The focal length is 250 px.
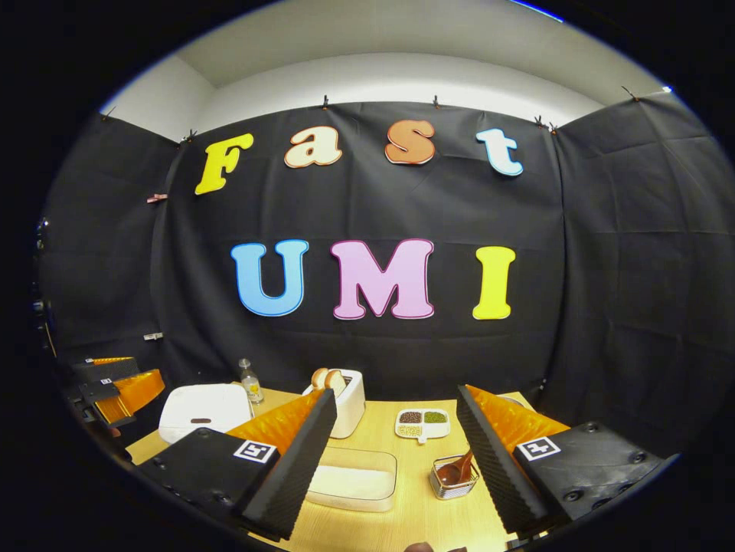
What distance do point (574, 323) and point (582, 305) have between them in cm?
9.0

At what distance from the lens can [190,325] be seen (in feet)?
2.646

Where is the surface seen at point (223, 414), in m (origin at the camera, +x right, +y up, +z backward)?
(-0.352, -0.356, -0.411)

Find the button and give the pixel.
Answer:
[200, 420]

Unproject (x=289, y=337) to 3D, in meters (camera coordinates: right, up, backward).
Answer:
(-0.304, -0.262, -0.878)

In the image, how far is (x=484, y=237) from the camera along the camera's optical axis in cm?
82.4

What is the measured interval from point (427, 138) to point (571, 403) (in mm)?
1402

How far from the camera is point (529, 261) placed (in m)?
0.805

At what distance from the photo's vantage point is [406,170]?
2.793ft

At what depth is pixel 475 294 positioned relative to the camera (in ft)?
2.700

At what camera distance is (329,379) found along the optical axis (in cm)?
59.0

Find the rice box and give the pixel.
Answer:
(352, 479)

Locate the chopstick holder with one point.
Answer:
[454,477]

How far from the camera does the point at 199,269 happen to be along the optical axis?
821 mm

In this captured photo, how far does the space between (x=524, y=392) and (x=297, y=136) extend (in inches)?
62.55

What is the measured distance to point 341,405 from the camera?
543 mm

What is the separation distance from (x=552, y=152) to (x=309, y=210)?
1.190 m
